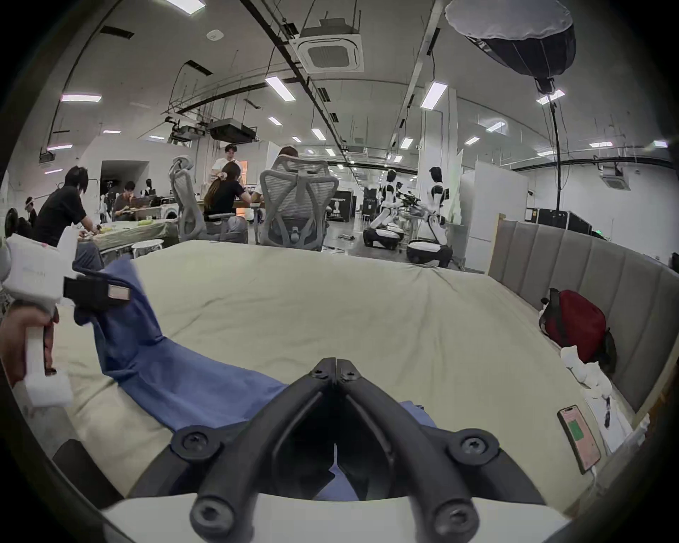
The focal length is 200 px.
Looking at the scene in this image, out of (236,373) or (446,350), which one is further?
(446,350)

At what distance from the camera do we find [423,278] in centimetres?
83.3

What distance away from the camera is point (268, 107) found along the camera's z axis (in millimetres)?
5616

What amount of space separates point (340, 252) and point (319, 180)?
2.069 meters

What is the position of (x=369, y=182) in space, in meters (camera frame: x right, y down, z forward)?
(1.205, -3.573, 7.474)

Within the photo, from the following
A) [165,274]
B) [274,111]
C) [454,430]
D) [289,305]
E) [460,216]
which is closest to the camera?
[454,430]

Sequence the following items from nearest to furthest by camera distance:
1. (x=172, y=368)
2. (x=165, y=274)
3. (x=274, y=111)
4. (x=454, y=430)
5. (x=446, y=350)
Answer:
(x=454, y=430) → (x=172, y=368) → (x=446, y=350) → (x=165, y=274) → (x=274, y=111)

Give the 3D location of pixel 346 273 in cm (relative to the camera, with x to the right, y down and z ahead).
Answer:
(2.9, 0.5, 81.1)

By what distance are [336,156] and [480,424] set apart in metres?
8.828

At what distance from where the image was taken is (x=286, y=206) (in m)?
1.261

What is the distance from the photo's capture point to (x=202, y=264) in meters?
0.739

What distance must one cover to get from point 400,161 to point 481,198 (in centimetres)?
557.3

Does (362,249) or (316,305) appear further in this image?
(362,249)

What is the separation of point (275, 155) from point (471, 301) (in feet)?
25.526

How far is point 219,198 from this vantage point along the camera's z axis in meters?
1.557

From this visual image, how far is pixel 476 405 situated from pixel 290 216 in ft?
4.462

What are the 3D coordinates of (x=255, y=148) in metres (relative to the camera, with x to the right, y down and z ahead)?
(-3.024, -4.434, 5.973)

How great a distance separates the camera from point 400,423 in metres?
0.058

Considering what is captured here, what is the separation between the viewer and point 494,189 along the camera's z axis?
2.293 meters

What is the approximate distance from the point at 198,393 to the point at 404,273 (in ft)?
2.812

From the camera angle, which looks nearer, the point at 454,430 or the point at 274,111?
the point at 454,430

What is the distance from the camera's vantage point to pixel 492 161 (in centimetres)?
561.3

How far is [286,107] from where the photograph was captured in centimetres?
560.1
